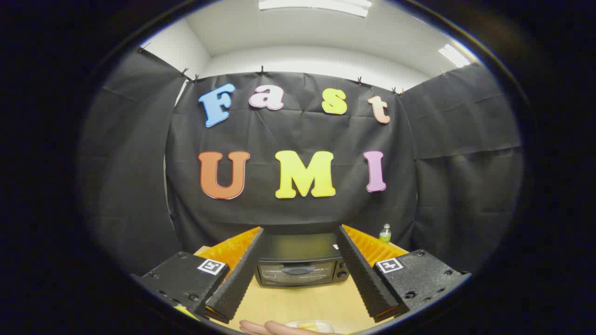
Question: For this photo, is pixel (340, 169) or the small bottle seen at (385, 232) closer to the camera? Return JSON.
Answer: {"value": "small bottle seen at (385, 232)"}

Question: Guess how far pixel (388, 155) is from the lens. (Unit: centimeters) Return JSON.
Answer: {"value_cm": 93.4}

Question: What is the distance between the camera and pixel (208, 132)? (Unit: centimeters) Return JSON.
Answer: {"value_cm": 74.4}

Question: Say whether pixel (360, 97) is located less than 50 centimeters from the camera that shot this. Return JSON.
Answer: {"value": false}

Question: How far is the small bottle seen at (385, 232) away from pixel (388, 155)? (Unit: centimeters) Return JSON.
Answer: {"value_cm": 62.1}

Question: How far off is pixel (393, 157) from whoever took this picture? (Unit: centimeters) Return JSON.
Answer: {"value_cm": 95.3}

